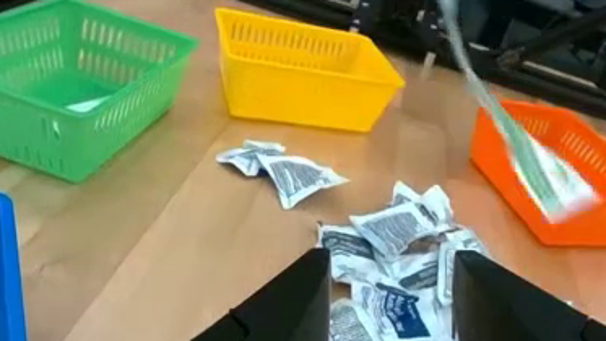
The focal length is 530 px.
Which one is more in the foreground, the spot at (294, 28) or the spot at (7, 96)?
The spot at (7, 96)
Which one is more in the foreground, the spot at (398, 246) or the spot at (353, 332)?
The spot at (353, 332)
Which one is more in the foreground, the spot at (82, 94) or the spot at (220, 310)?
The spot at (220, 310)
